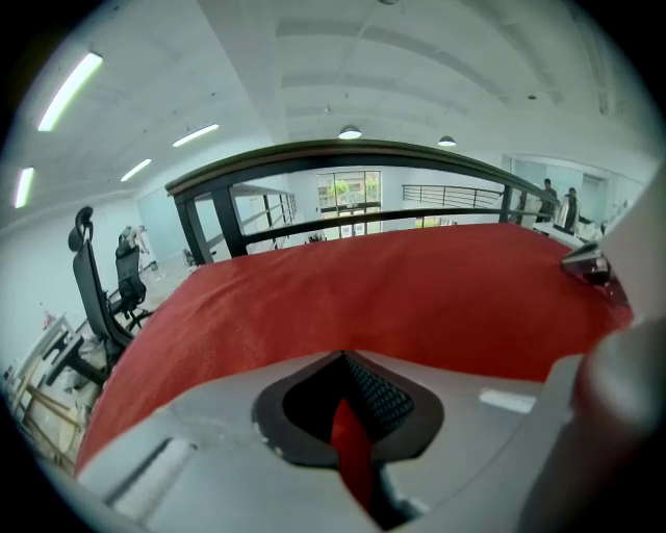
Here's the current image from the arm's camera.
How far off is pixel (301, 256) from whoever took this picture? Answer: I'd estimate 13.1 in.
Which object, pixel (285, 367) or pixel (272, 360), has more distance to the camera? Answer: Pixel (272, 360) is more distant.
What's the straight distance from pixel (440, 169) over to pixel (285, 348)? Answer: About 28.7 in.
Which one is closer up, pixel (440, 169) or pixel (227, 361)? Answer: Pixel (227, 361) is nearer the lens.
